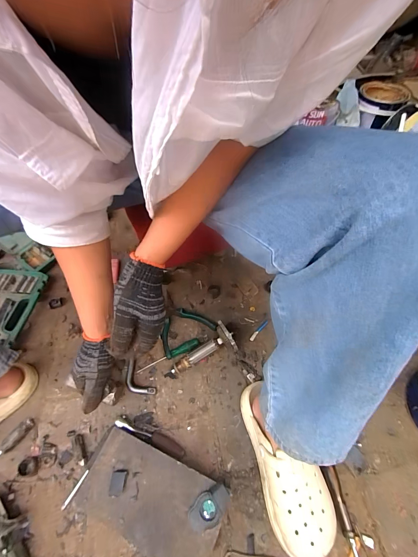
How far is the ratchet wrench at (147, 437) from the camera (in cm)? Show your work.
Edge pixels: (118, 418), (184, 455)
Physical span across the view ≈ 14.3 cm
Apparent span = √((184 - 118)² + (455 - 418)²) = 76 px
Focal length ≈ 270 px
Depth = focal length · physical span / apparent span = 270 · 14.3 / 76 = 50.8 cm
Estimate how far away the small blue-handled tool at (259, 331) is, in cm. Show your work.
Edge pixels: (267, 320), (249, 341)
Physical span across the view ≈ 6.4 cm
Apparent span = √((267 - 249)² + (341 - 320)²) = 28 px
Depth = focal length · physical span / apparent span = 270 · 6.4 / 28 = 61.7 cm
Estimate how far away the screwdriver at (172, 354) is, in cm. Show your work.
Edge pixels: (137, 372), (199, 340)
Physical span across the view ≈ 15.2 cm
Apparent span = √((199 - 137)² + (372 - 340)²) = 70 px
Depth = focal length · physical span / apparent span = 270 · 15.2 / 70 = 58.6 cm
